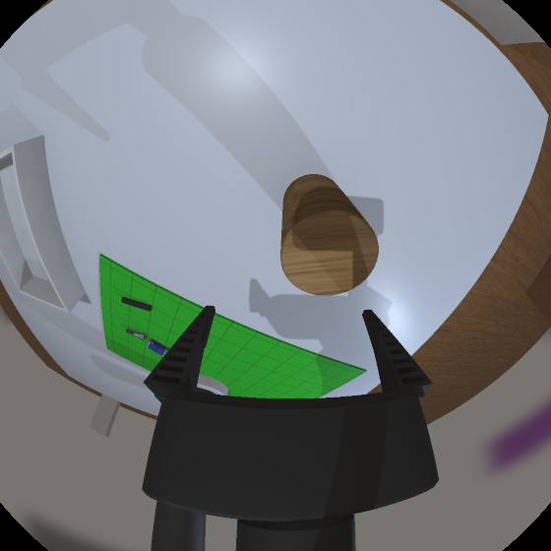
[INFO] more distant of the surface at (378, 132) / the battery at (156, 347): battery at (156, 347)
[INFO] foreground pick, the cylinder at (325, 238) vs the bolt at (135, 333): cylinder
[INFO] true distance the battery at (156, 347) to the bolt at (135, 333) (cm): 3.7
